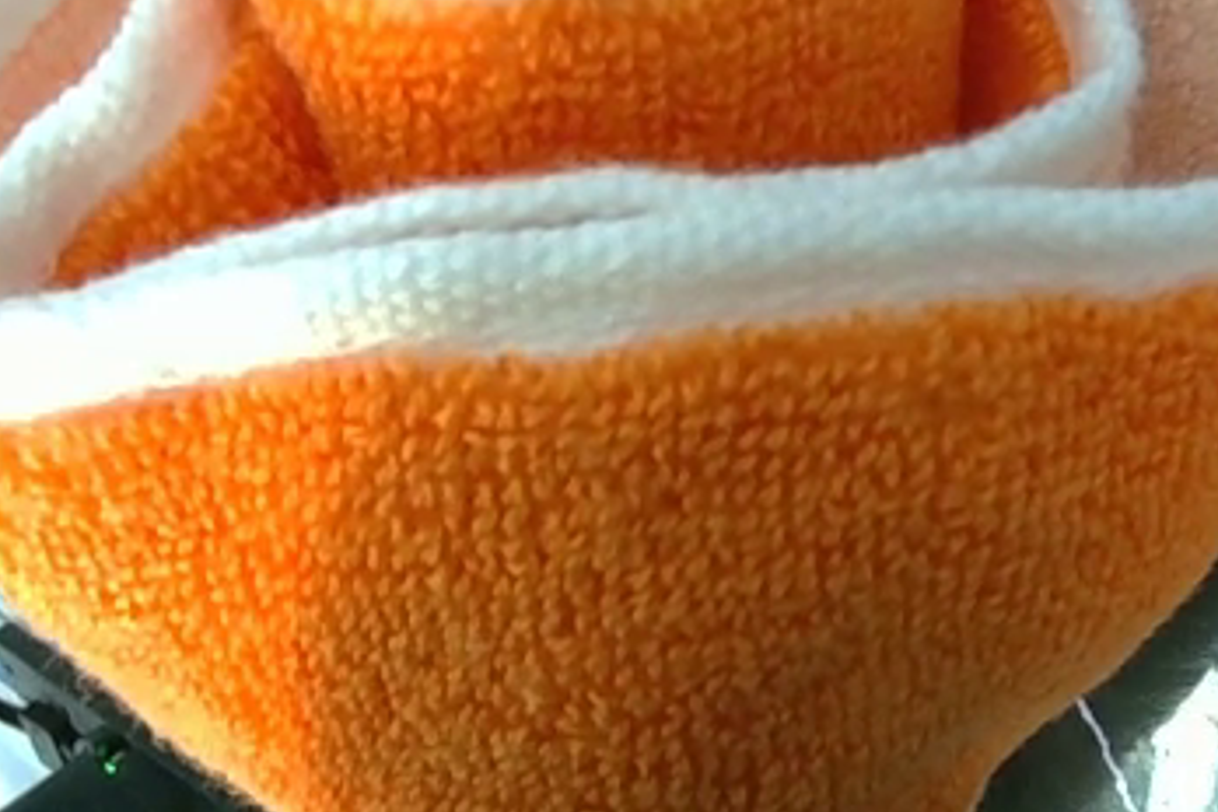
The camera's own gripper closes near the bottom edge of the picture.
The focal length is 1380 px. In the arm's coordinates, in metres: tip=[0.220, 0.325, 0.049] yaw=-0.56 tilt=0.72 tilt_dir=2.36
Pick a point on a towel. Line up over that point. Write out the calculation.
Towel: at (600, 292)
Where the gripper would land: (913, 584)
Error right in the picture ≈ 0.031 m, after correcting for the viewing angle (in raw pixels, the point is left of the landing spot)
Error up in the picture ≈ 0.086 m
Picture right, in the arm's axes = (cos(yaw), sin(yaw)) = (cos(-0.56), sin(-0.56)) = (0.847, -0.531)
Picture up, in the arm's axes = (-sin(yaw), cos(yaw)) = (0.531, 0.847)
Move = error right * picture right + error up * picture up = 0.031 * (0.847, -0.531) + 0.086 * (0.531, 0.847) = (0.072, 0.056) m
Target = tip + move = (0.220, 0.325) + (0.072, 0.056) = (0.292, 0.381) m
Distance to move = sqrt(0.072^2 + 0.056^2) = 0.091 m
Lined up before moving (within 0.02 m)? 0.091 >= 0.02, so no
